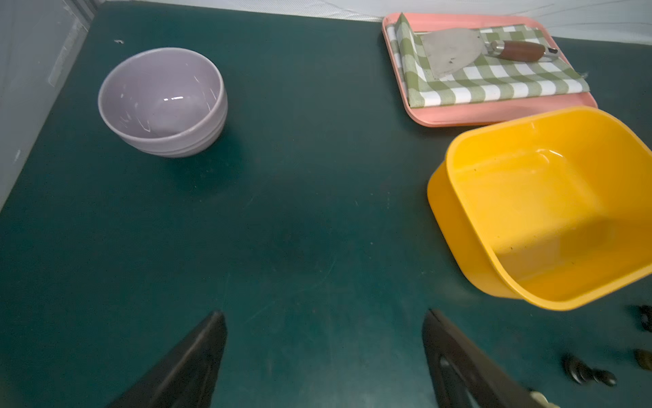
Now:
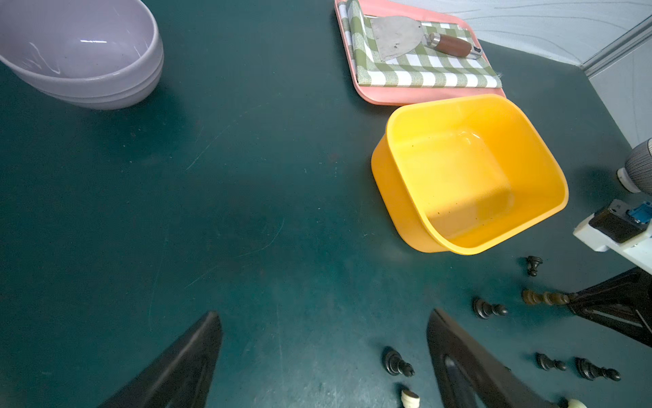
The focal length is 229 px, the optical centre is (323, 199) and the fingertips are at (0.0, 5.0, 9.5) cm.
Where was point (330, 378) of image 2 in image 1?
out of view
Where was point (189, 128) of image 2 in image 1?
[248, 166]
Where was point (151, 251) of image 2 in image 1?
[217, 285]
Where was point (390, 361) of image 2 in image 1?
out of view
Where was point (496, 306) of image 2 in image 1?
[599, 373]
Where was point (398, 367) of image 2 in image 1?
out of view
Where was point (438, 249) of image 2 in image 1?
[513, 296]
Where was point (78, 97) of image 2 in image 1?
[163, 151]
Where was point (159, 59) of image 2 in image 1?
[224, 108]
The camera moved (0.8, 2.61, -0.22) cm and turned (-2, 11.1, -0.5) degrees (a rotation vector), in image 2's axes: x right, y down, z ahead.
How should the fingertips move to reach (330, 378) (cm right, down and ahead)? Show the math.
In image 1: out of view, so can't triangulate
Estimated depth ≈ 20.4 cm
Right of the camera ≈ 0.7 cm
Down from the camera ≈ 15.1 cm
From the fingertips = (right, down, depth) − fingertips = (0.7, 15.1, 20.4) − (0.0, 5.0, 9.5) = (0.7, 10.1, 10.9) cm
Would the fingertips close on that exact spot? no
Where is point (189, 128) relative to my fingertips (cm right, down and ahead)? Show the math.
In image 1: (248, 166)
Lens distortion: small, but non-square pixels can throw off triangulation
Estimated depth ≈ 24.8 cm
Right of the camera ≈ -14.5 cm
Down from the camera ≈ -7.2 cm
From the fingertips = (right, down, depth) − fingertips = (-14.5, -7.2, 24.8) − (0.0, 5.0, 9.5) = (-14.5, -12.2, 15.3) cm
Would the fingertips close on that exact spot? no
